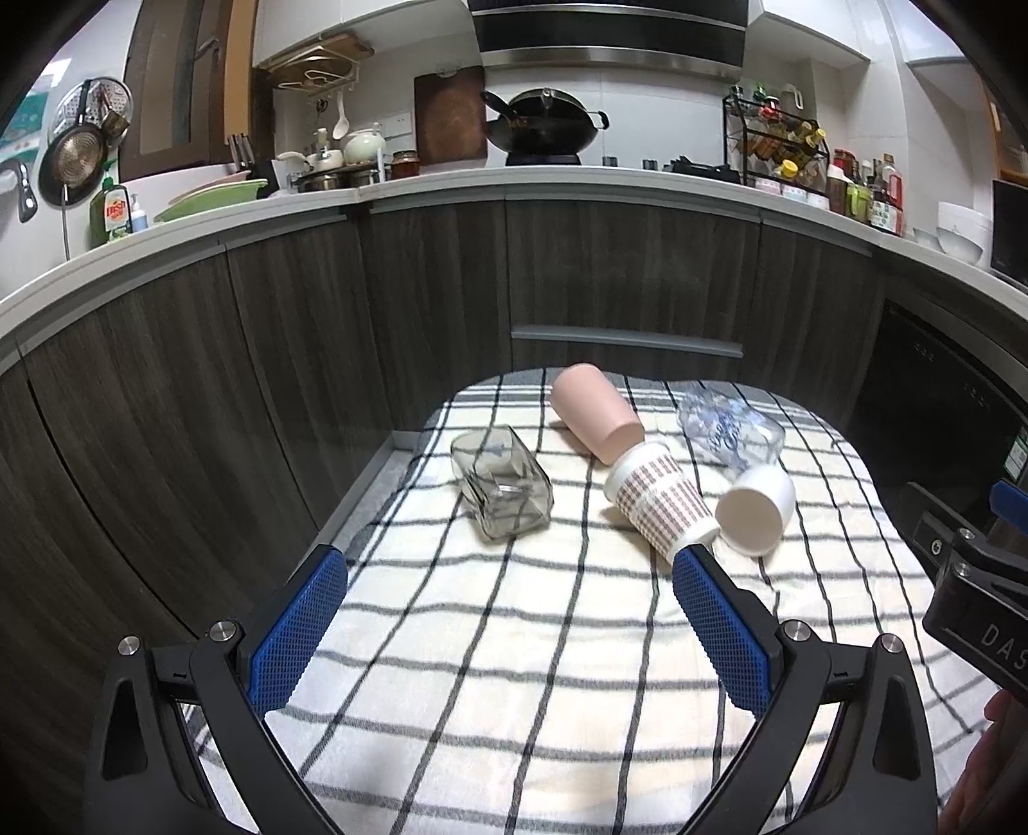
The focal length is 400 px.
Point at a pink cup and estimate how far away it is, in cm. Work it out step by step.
Position in the image: (595, 412)
Edge pixels: (571, 431), (618, 391)
Size in pixels = √((618 - 571)² + (431 - 391)²) = 62 px
Actual size ≈ 6.8 cm
Distance from the camera = focal length · actual size / size in pixels = 400 · 6.8 / 62 = 43.9 cm
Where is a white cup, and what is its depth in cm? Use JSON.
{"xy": [755, 511], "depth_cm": 27.9}
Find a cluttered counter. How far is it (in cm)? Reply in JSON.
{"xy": [553, 174], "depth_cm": 70.4}
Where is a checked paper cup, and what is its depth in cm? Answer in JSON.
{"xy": [662, 501], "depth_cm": 29.2}
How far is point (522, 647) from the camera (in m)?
0.245
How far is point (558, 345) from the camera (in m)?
0.953
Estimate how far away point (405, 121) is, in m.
1.101
